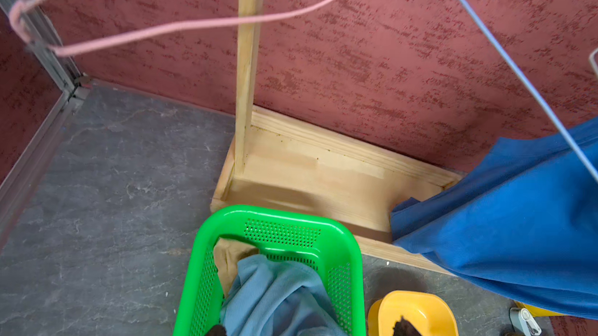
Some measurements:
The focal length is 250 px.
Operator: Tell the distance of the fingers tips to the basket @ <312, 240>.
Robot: 0.370 m
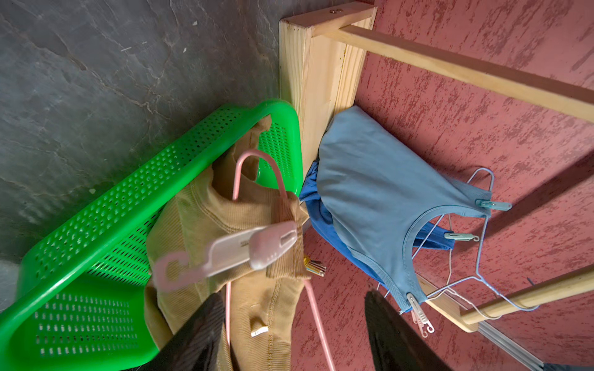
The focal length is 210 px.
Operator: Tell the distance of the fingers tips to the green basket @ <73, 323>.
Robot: 0.304 m
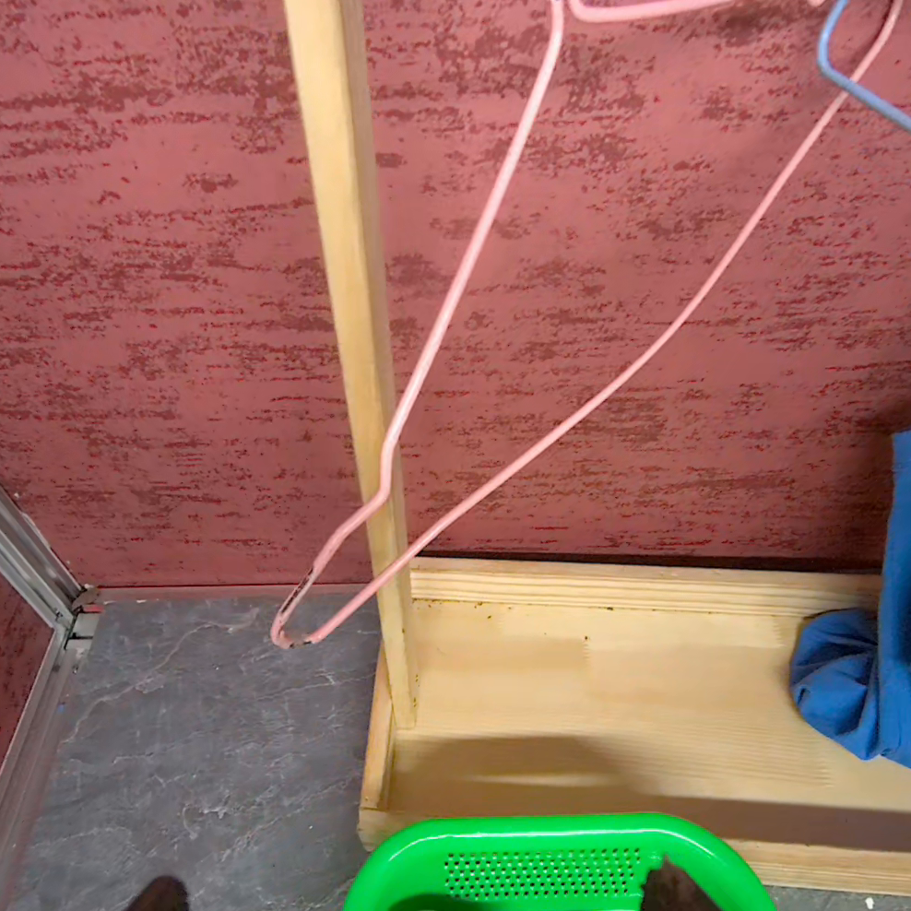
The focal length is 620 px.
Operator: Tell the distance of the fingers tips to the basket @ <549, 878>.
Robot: 0.392 m
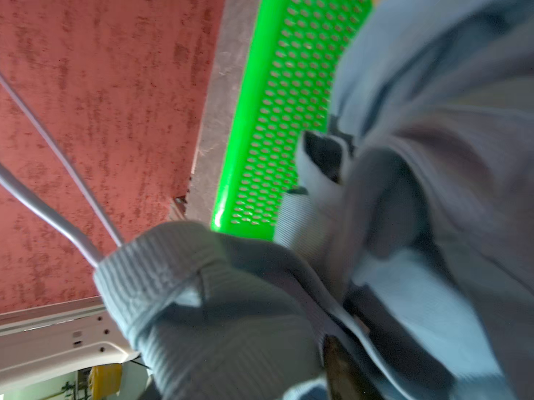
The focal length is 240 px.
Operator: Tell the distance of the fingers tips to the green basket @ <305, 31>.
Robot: 0.224 m
